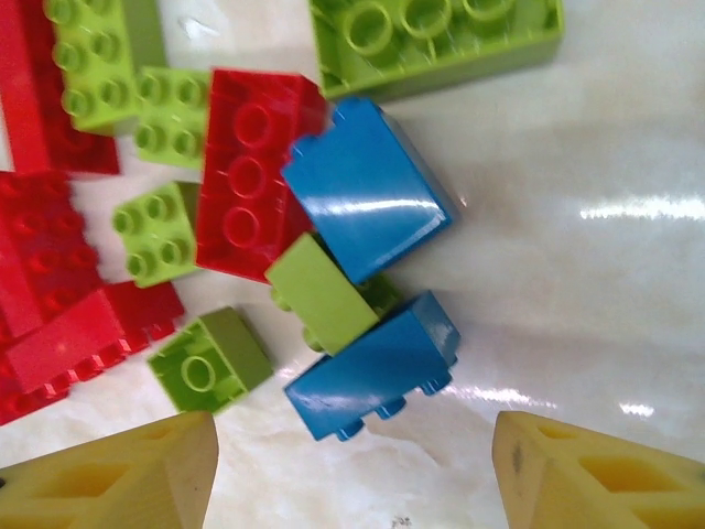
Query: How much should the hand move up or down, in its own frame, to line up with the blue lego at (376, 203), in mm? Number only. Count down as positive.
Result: -39
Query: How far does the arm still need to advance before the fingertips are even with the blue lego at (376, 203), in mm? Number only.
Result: 40
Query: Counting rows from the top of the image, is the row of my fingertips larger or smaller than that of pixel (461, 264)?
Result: Larger
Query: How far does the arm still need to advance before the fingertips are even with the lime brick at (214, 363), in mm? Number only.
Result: 57
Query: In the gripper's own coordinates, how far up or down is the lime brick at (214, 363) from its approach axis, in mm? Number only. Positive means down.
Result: 26
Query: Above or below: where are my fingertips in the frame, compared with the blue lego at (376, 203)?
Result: Below
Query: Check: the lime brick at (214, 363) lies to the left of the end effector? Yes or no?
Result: Yes
